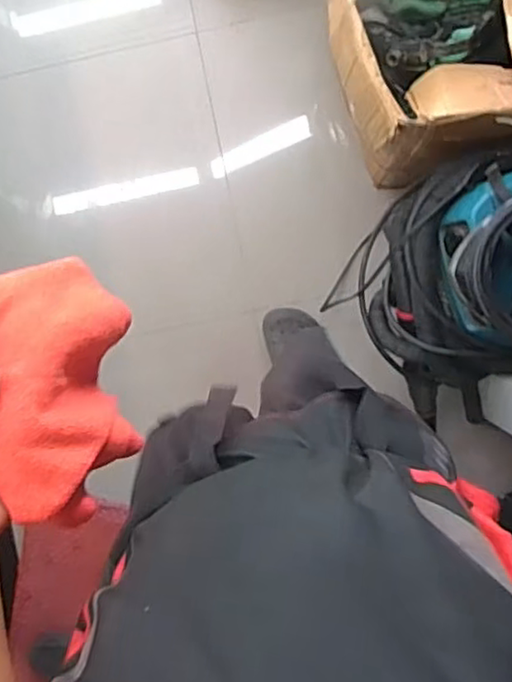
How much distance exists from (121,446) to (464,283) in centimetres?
52.9

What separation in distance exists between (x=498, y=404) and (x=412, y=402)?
145mm

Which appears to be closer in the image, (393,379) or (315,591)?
(315,591)

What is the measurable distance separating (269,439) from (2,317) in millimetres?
251

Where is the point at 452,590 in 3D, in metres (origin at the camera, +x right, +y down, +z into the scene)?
(0.094, 0.119, 0.323)

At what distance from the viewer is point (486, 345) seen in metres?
1.033

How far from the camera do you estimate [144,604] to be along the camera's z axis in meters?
0.370

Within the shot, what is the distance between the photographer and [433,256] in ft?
3.352

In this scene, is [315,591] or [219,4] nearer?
[315,591]

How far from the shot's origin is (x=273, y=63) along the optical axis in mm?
1426

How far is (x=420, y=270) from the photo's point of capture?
1.027 m

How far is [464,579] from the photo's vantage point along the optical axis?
0.332 meters

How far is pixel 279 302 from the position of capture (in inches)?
52.33

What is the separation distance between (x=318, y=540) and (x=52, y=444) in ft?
0.719

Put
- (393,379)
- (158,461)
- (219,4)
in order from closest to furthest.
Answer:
(158,461), (393,379), (219,4)

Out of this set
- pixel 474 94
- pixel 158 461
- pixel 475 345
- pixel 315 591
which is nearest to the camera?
pixel 315 591

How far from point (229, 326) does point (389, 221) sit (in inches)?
16.22

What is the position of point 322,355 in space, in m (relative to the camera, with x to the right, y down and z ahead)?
(0.079, 0.016, 0.785)

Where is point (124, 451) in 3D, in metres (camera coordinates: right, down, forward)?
(-0.111, 0.093, 0.558)

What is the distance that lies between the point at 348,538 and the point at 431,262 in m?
0.733

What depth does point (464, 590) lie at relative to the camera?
1.057 feet

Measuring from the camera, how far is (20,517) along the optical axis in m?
0.475

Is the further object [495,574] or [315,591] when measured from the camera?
[495,574]
